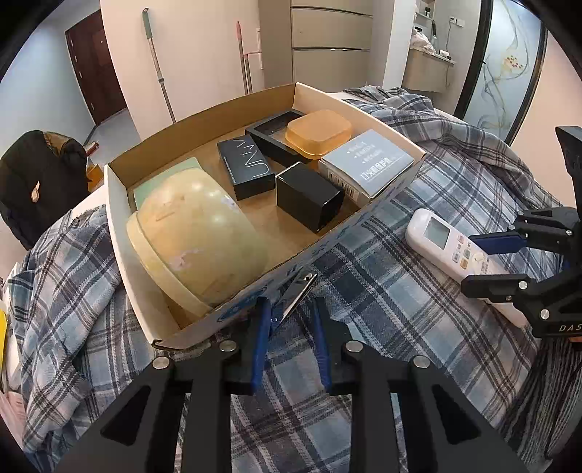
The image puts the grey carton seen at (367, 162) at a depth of 14 centimeters.
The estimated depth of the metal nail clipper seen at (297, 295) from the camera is 13 centimeters.
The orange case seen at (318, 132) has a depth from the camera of 17 centimeters.
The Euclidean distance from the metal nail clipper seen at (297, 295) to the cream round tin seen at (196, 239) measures 7 centimeters.
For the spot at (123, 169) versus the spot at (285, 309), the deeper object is the spot at (123, 169).
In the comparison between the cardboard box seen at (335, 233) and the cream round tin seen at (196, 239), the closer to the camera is the cream round tin.
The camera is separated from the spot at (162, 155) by 19 centimeters.
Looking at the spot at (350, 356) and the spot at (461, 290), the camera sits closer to the spot at (350, 356).
